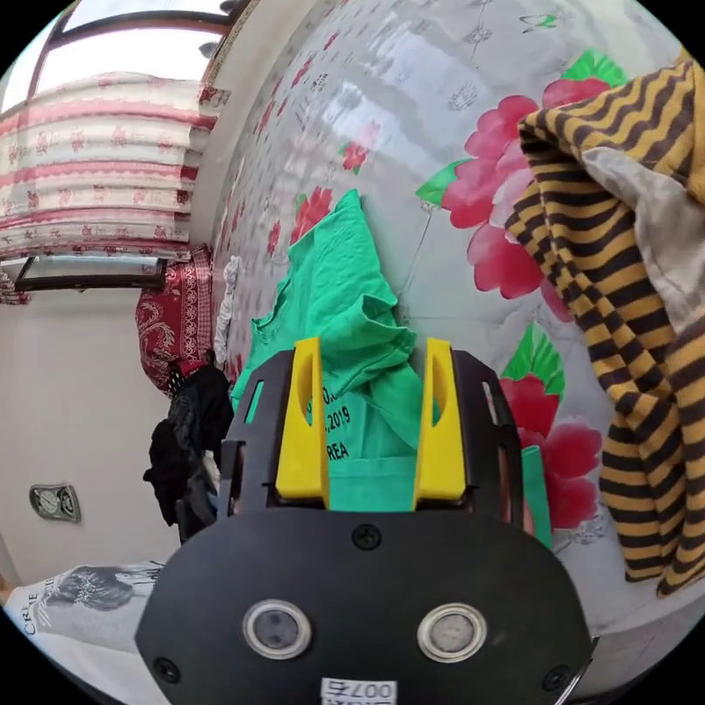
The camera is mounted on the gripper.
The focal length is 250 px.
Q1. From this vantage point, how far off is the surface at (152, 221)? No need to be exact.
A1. 129 cm

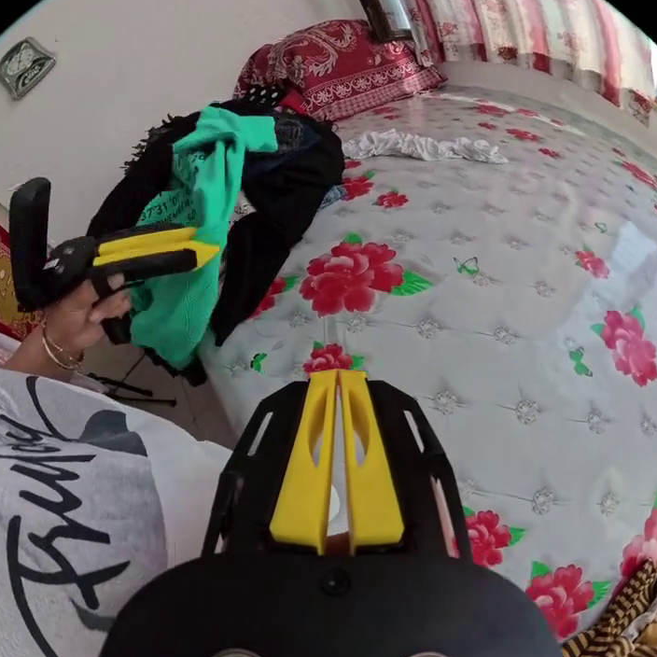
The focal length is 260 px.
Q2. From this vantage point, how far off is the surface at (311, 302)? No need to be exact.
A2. 49 cm

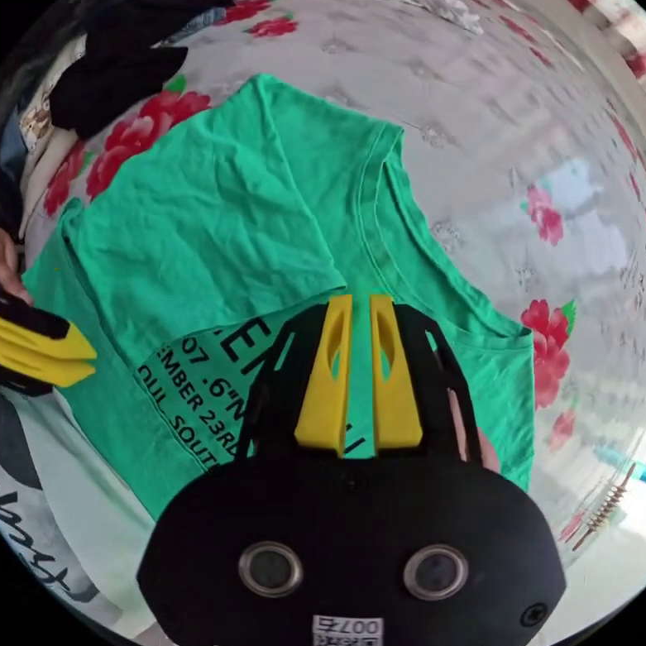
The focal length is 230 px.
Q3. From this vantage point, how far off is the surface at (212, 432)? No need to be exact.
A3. 19 cm

